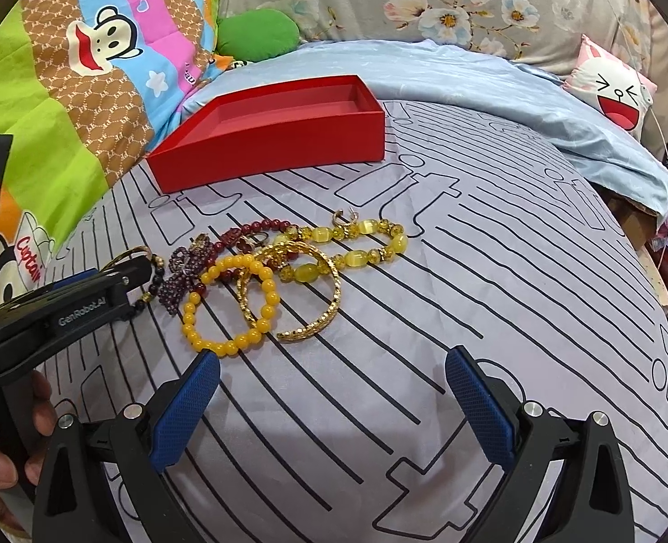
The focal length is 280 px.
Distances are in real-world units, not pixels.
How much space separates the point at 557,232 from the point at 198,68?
78.6cm

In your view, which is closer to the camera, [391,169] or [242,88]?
[391,169]

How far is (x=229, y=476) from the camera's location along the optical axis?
0.312 ft

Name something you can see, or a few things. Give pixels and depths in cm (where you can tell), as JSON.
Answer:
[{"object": "light blue sheet", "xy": [512, 101], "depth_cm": 35.5}, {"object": "cartoon cushion", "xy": [612, 92]}, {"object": "yellow bead bracelet", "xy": [228, 305]}, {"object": "gold cuff", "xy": [322, 321], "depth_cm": 13.9}, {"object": "empty red box", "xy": [268, 138], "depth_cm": 22.4}]

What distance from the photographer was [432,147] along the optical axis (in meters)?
0.27

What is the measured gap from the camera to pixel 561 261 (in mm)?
154

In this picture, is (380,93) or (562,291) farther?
(380,93)

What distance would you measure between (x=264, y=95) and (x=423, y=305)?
422mm

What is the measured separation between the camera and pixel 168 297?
0.522 feet

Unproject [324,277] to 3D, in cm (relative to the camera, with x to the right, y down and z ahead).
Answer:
(-0.6, 0.4, 16.9)

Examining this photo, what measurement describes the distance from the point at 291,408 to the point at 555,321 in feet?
0.51

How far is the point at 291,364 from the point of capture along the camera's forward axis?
133mm

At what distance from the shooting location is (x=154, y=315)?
159 mm

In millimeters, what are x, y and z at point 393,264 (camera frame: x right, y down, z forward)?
(36, -4, 169)

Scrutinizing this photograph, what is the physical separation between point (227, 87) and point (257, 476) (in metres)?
0.63

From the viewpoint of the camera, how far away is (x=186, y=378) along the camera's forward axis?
8.4cm

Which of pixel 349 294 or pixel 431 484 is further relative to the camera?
pixel 349 294

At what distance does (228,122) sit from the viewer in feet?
1.29
